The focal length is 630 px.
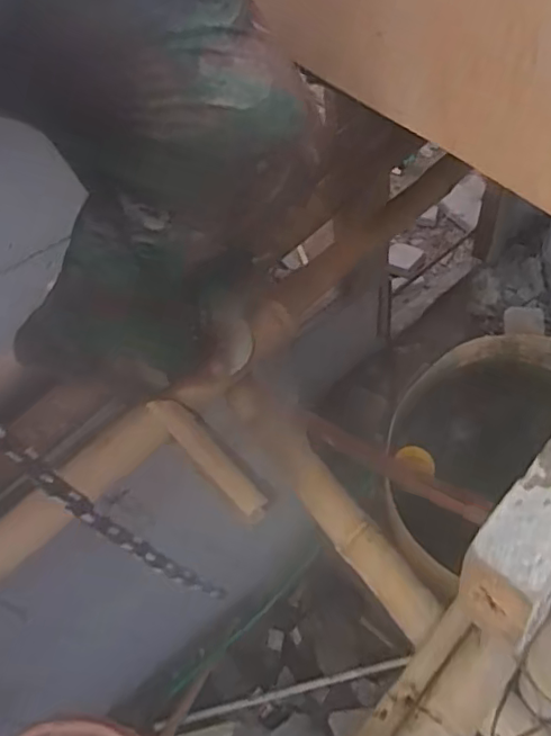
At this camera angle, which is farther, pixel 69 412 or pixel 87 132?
pixel 69 412

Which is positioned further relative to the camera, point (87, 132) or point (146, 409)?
point (146, 409)

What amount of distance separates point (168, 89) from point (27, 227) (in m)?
0.59

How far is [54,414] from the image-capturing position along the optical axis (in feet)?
2.92

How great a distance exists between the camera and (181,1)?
1.358 ft

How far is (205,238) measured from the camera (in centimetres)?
54.4

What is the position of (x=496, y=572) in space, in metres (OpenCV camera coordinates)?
(0.105, 0.093, 0.307)

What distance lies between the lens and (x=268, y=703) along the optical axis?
2687 millimetres

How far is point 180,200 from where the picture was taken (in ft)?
1.67

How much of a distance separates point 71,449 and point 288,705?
2.17 meters

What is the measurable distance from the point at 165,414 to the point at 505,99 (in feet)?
1.88

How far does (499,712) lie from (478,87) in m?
0.70

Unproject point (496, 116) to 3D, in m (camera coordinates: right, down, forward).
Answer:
(0.172, -0.198, 0.453)

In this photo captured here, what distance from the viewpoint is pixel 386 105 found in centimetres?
54.8

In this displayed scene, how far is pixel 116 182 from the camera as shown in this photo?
531 mm

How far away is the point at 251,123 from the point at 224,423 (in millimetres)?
576

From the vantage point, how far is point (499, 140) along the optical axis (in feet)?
1.53

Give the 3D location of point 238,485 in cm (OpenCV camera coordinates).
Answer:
(-4.1, 13.4, 81.3)

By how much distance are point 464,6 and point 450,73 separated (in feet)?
0.18

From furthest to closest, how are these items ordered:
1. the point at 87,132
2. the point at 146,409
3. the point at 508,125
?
the point at 146,409, the point at 87,132, the point at 508,125

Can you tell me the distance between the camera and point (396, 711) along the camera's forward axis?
0.74m

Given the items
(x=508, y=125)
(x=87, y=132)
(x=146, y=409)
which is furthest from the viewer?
(x=146, y=409)
